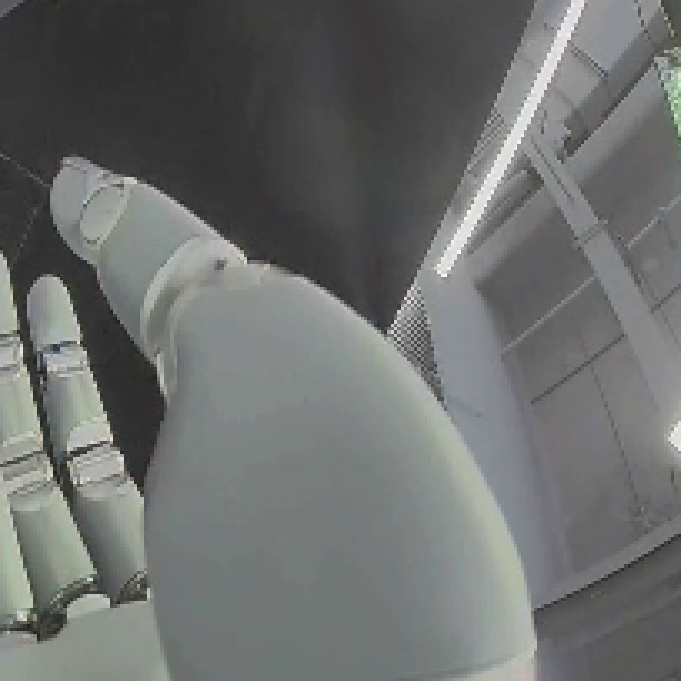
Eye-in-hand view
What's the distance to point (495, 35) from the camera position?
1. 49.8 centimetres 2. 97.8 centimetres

2

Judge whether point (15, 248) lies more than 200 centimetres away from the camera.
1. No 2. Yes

1

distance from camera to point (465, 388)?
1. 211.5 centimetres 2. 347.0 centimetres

1

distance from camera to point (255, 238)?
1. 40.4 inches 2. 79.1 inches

1

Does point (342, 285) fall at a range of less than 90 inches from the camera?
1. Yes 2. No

1

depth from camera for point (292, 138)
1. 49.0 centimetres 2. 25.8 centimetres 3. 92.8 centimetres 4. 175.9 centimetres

3

